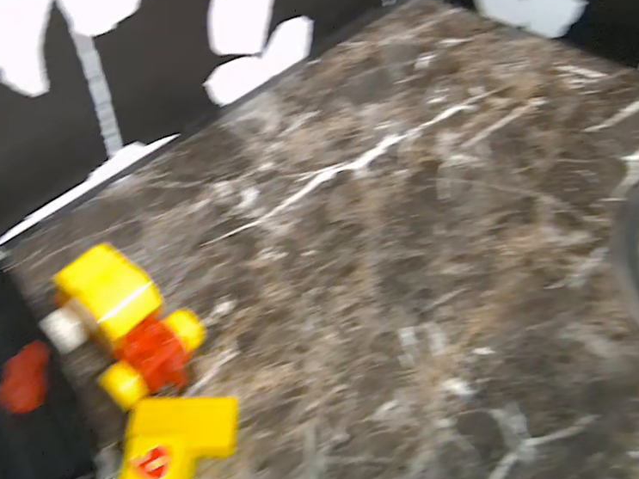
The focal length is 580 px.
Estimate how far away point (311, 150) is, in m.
0.519
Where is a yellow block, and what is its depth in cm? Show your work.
Location: (202, 422)
Edge pixels: (127, 427), (236, 427)
Span in the image = 236 - 127 = 109 px
Physical span: about 6.3 cm
Distance from the camera = focal length * physical span / span in the image = 580 * 6.3 / 109 = 33.5 cm
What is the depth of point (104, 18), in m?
0.475
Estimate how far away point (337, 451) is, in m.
0.331
